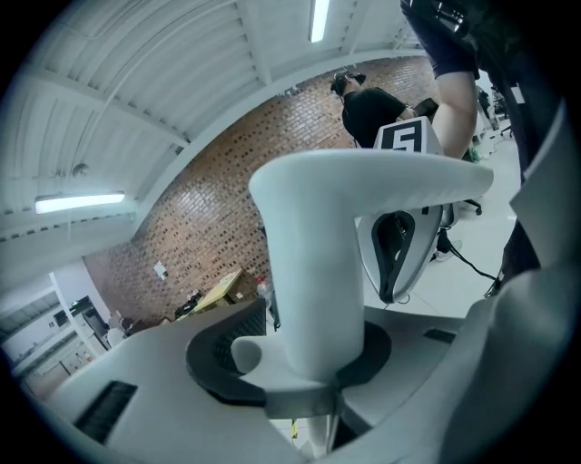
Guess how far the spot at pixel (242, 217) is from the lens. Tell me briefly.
Seen from the camera, the spot at pixel (242, 217) lies at a depth of 178.9 cm.
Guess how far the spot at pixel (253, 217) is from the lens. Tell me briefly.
Seen from the camera, the spot at pixel (253, 217) lies at a depth of 178.6 cm.
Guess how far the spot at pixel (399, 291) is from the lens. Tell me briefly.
Seen from the camera, the spot at pixel (399, 291) lies at a depth of 9.2 cm.
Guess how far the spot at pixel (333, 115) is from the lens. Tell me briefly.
Seen from the camera, the spot at pixel (333, 115) lies at a depth of 153.0 cm.
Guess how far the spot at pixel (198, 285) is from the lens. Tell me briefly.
Seen from the camera, the spot at pixel (198, 285) lies at a depth of 199.5 cm.
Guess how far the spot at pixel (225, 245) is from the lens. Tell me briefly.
Seen from the camera, the spot at pixel (225, 245) lies at a depth of 186.0 cm.
